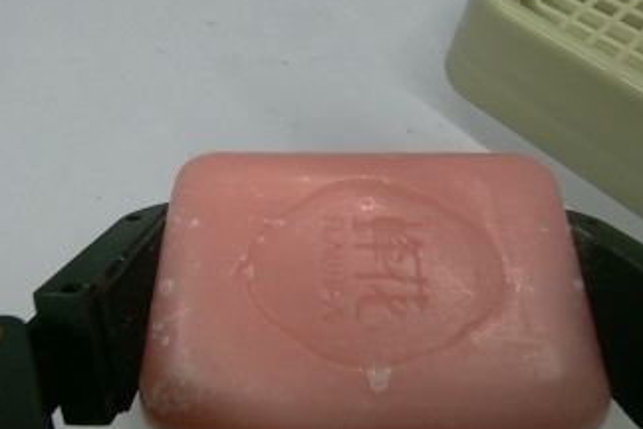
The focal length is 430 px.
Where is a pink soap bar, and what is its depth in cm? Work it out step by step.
Pixel: (370, 314)
Endpoints: (153, 296), (584, 296)
Span in the image = 584 - 153 = 431 px
Physical span: about 7.2 cm
Distance = focal length * physical span / span in the image = 430 * 7.2 / 431 = 7.2 cm
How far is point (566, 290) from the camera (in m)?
0.071
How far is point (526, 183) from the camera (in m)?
0.080
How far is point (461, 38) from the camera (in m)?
0.136
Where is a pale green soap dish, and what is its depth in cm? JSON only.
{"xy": [596, 56], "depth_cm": 10.8}
